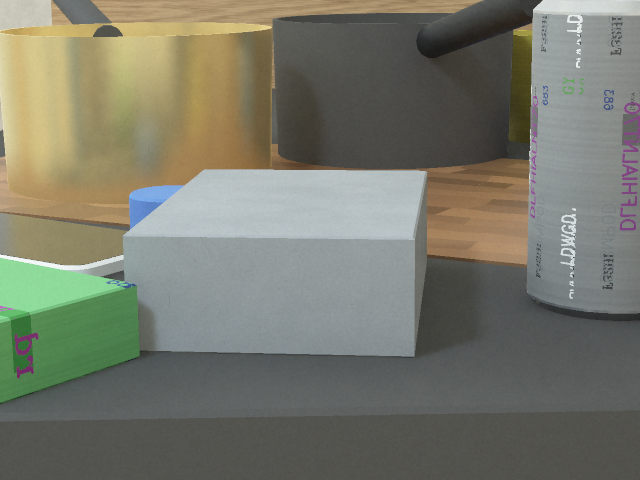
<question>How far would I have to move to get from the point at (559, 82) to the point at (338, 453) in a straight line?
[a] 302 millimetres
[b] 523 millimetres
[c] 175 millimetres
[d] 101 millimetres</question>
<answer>c</answer>
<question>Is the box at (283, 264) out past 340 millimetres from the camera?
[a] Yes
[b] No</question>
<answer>a</answer>
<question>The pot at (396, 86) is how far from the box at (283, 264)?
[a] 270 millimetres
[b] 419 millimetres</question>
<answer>b</answer>
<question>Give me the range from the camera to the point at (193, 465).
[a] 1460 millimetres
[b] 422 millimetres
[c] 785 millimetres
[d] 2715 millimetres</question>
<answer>b</answer>
